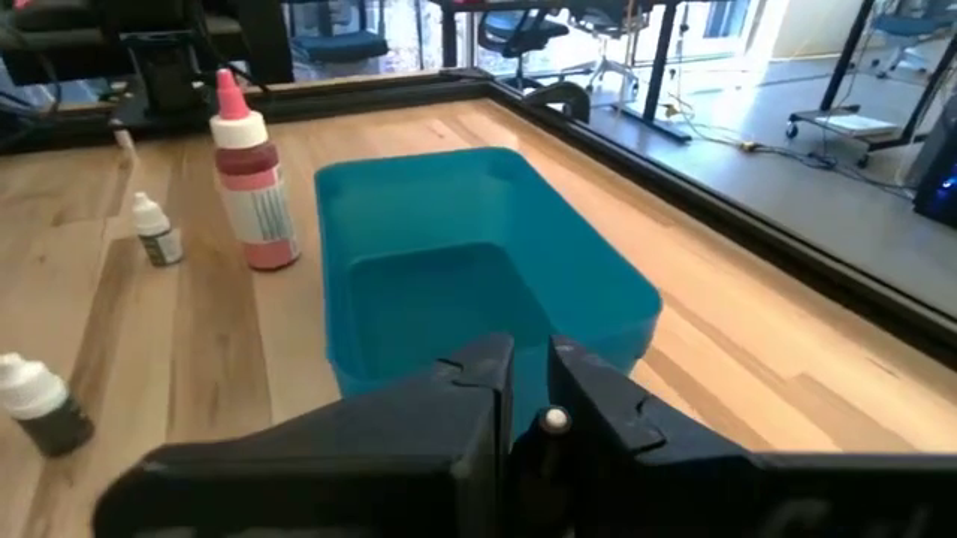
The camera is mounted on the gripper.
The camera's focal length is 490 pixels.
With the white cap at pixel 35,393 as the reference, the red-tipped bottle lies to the right in the picture.
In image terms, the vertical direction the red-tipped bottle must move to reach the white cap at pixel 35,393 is down.
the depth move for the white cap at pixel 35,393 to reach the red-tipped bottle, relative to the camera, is farther
